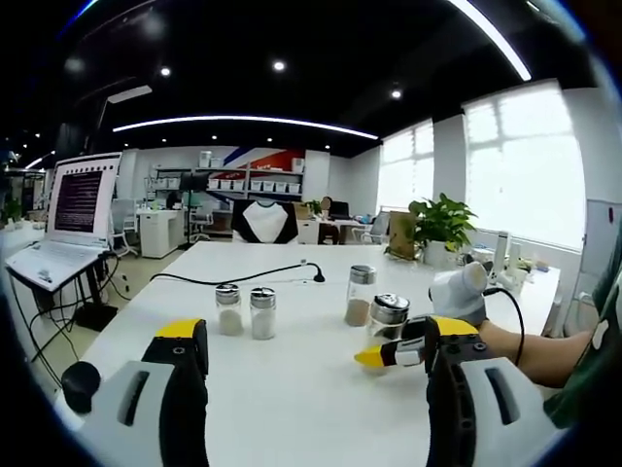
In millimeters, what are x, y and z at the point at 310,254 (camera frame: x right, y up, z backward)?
(-38, -114, -1001)

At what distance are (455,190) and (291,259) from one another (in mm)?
2575

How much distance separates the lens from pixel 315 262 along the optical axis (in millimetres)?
867

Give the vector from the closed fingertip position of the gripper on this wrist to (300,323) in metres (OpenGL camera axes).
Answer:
(-0.033, -0.139, -0.264)

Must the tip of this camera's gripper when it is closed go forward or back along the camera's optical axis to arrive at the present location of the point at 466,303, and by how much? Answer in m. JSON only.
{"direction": "forward", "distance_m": 0.042}

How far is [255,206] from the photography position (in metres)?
1.340

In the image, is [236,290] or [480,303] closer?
[480,303]

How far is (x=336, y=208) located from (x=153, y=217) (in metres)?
3.146

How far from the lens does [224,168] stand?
15.415ft

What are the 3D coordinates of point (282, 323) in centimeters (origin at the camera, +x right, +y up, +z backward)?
(-7.3, -18.7, -38.1)

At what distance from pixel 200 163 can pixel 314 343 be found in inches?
211.93

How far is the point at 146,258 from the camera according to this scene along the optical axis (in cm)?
240.8

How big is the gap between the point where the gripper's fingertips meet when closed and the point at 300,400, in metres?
0.179

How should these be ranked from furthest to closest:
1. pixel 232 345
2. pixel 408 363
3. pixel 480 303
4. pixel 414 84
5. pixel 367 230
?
pixel 367 230 > pixel 414 84 > pixel 232 345 > pixel 408 363 > pixel 480 303

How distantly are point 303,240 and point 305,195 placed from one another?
2428 mm

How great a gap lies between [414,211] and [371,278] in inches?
29.63

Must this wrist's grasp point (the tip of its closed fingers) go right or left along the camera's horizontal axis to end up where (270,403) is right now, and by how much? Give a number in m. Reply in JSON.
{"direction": "left", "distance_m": 0.057}

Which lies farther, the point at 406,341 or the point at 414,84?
the point at 414,84

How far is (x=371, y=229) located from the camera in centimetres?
317.7

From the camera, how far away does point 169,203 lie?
173.70 inches

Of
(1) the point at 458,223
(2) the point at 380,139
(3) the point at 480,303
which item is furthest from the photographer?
(2) the point at 380,139

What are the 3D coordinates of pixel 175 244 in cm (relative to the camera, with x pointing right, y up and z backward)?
(-268.2, -25.1, -314.8)

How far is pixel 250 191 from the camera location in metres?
4.808

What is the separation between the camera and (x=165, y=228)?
271.9 centimetres

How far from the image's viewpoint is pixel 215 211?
14.959 feet

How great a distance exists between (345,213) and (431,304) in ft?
10.374

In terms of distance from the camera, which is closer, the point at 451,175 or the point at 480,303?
the point at 480,303
